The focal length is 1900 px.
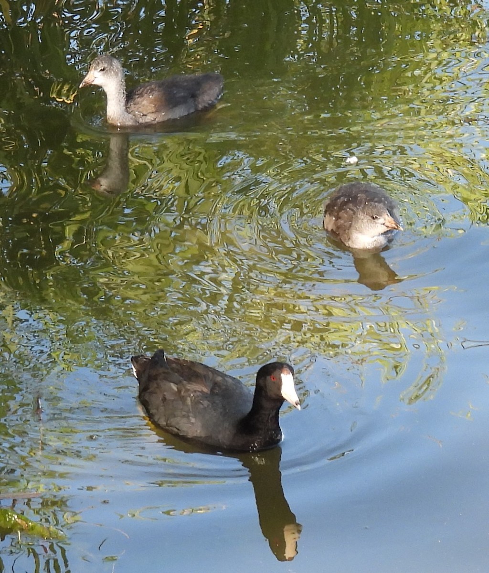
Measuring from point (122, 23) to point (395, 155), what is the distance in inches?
291

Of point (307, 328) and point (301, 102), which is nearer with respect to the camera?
point (307, 328)

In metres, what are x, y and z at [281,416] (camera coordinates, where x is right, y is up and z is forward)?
(0.25, -0.86, 12.59)

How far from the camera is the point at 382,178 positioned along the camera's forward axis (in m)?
18.4

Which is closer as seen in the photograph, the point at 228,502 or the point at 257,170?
the point at 228,502

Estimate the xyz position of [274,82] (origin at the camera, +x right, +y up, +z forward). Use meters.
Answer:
(0.35, 2.38, 22.11)

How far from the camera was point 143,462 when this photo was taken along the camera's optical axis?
37.9 ft

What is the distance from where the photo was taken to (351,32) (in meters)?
24.3

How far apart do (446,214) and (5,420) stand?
20.4 feet

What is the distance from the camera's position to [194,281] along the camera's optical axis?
1522cm

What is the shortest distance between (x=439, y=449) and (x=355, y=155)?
25.6 feet

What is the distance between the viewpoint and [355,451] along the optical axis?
11.5 meters

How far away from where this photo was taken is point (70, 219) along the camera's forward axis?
17.2 m

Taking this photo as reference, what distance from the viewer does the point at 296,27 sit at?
80.8 feet

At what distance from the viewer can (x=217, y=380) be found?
12.4 meters

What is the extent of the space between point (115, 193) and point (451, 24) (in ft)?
25.5

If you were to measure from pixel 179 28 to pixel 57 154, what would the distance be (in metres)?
6.14

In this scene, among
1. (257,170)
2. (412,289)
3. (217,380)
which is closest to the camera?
(217,380)

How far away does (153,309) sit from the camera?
14422 mm

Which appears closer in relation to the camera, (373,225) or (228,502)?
(228,502)

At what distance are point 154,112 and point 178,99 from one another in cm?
32

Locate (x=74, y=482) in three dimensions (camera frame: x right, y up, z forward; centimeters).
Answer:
(-99, -114, 1107)

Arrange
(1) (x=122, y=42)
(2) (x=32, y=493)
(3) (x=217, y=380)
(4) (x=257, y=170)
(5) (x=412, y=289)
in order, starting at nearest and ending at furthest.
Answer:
1. (2) (x=32, y=493)
2. (3) (x=217, y=380)
3. (5) (x=412, y=289)
4. (4) (x=257, y=170)
5. (1) (x=122, y=42)
